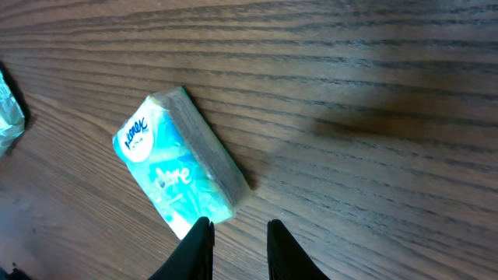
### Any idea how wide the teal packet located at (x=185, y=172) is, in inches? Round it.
3 inches.

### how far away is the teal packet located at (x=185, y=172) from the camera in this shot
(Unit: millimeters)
124 millimeters.

